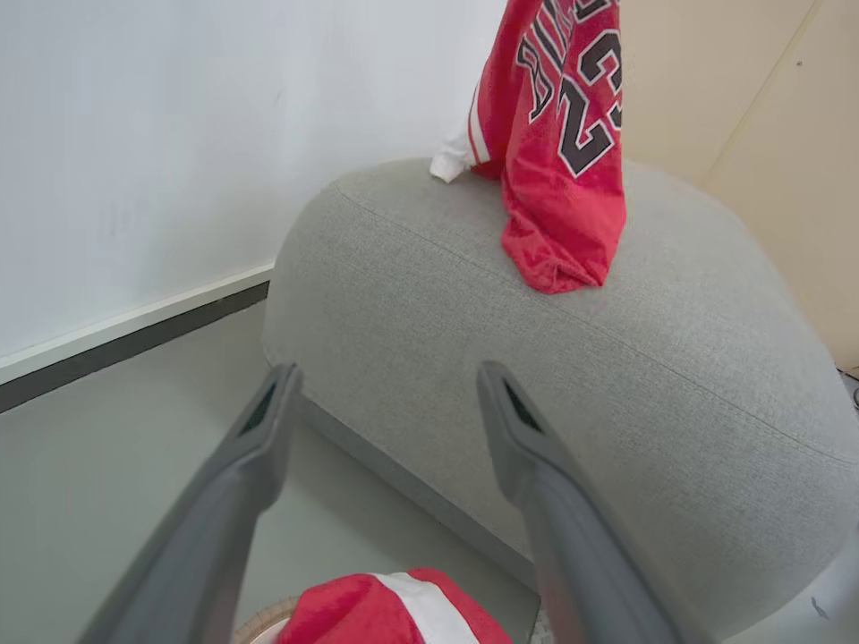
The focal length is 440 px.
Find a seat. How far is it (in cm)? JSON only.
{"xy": [610, 384], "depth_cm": 32.5}
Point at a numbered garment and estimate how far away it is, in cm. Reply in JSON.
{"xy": [565, 162], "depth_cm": 33.8}
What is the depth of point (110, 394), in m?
0.541
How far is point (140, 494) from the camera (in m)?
0.455
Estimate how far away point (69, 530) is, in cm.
40.5
